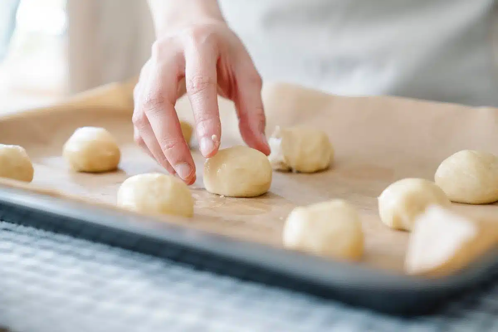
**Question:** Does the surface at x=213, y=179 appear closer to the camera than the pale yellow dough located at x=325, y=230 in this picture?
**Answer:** no

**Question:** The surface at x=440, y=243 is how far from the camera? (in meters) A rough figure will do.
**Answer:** ~0.50 m

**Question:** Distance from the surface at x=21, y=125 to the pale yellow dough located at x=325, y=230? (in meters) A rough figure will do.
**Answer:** ~0.39 m

